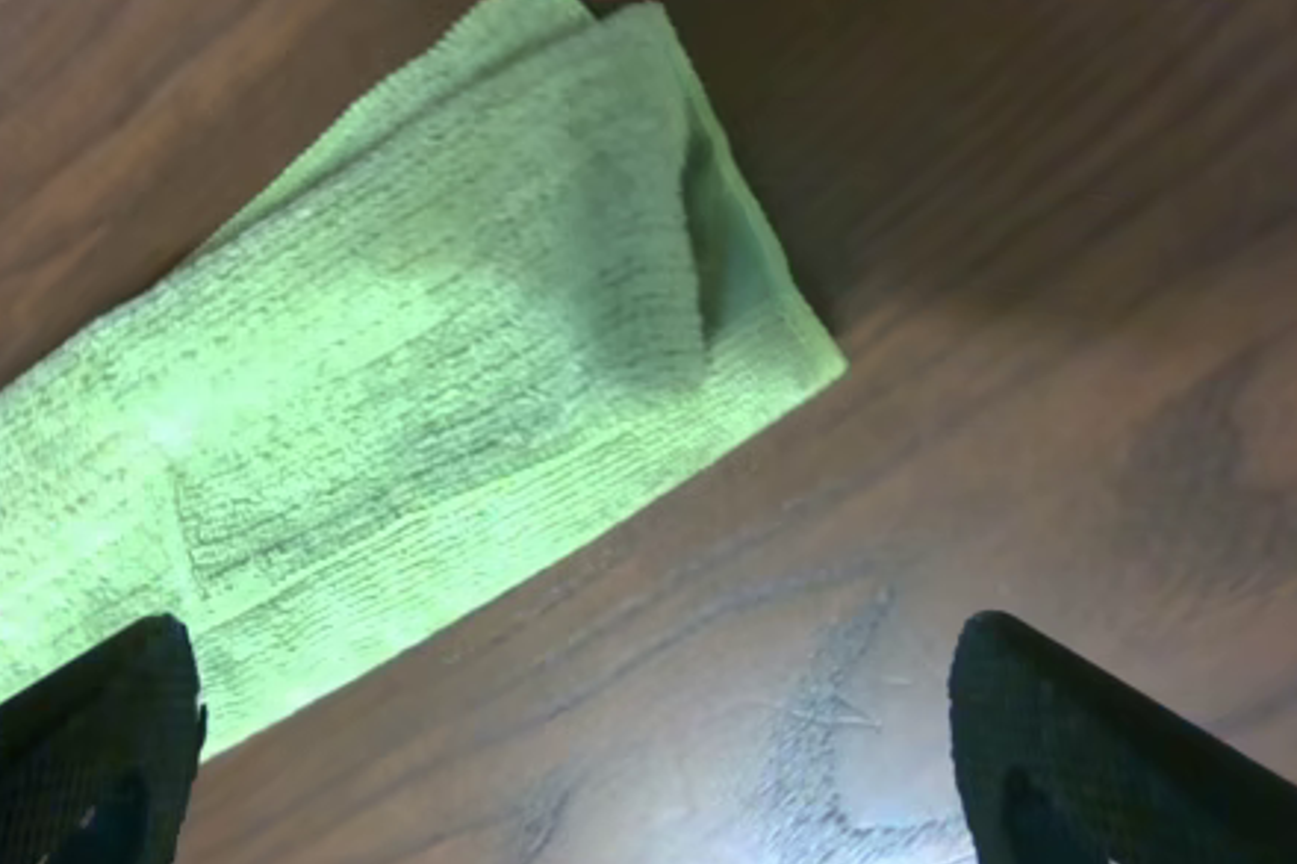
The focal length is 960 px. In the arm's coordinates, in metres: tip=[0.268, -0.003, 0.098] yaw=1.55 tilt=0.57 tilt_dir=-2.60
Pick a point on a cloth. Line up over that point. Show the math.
Cloth: at (487, 328)
Spot straight below the gripper: (734, 535)
Error right in the image ≈ -0.045 m
Error up in the image ≈ 0.043 m
Image right, in the arm's axes = (cos(yaw), sin(yaw)) = (cos(1.55), sin(1.55)) = (0.021, 1.000)
Image up, in the arm's axes = (-sin(yaw), cos(yaw)) = (-1.000, 0.021)
Move = error right · image right + error up · image up = -0.045 · (0.021, 1.000) + 0.043 · (-1.000, 0.021) = (-0.044, -0.044) m
Target = tip + move = (0.268, -0.003) + (-0.044, -0.044) = (0.224, -0.047) m
Distance to move = √((-0.044)² + (-0.044)²) = 0.062 m
Lined up before the move (within 0.02 m)? 0.062 ≥ 0.02, so no
